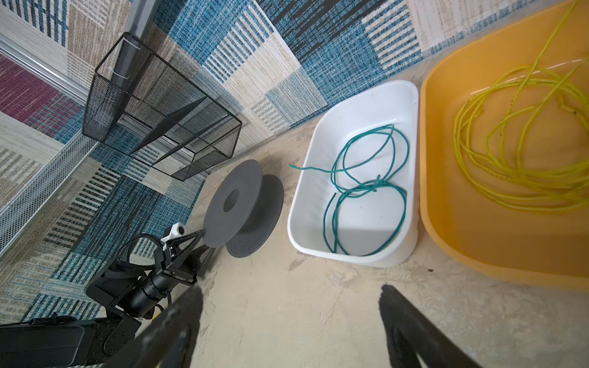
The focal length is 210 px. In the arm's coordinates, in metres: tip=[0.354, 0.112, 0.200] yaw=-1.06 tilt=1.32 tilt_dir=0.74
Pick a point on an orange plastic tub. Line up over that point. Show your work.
Orange plastic tub: at (524, 247)
Going straight down, the gripper lands at: (416, 348)
Error right in the image ≈ 0.116 m
Error up in the image ≈ 0.057 m
Image right, in the arm's axes = (cos(yaw), sin(yaw)) = (cos(-1.06), sin(-1.06)) = (0.489, -0.872)
Image up, in the arm's axes = (-sin(yaw), cos(yaw)) = (0.872, 0.489)
Move = error right × image right + error up × image up = 0.116 × (0.489, -0.872) + 0.057 × (0.872, 0.489) = (0.106, -0.073) m
Target = tip + move = (0.354, 0.112) + (0.106, -0.073) = (0.460, 0.039) m
Distance to move = √(0.106² + (-0.073)²) = 0.129 m
Already lined up (within 0.02 m)? 0.129 ≥ 0.02, so no
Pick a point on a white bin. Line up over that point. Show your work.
White bin: at (387, 104)
Going straight down, the gripper lands at: (416, 348)
Error right in the image ≈ 0.083 m (as if seen from straight overhead; perspective puts the point's pixel left of the landing spot)
Error up in the image ≈ 0.275 m
Image right, in the arm's axes = (cos(yaw), sin(yaw)) = (cos(-1.06), sin(-1.06)) = (0.489, -0.872)
Image up, in the arm's axes = (-sin(yaw), cos(yaw)) = (0.872, 0.489)
Move = error right × image right + error up × image up = 0.083 × (0.489, -0.872) + 0.275 × (0.872, 0.489) = (0.280, 0.062) m
Target = tip + move = (0.354, 0.112) + (0.280, 0.062) = (0.634, 0.174) m
Distance to move = √(0.280² + 0.062²) = 0.287 m
Already lined up (within 0.02 m)? 0.287 ≥ 0.02, so no
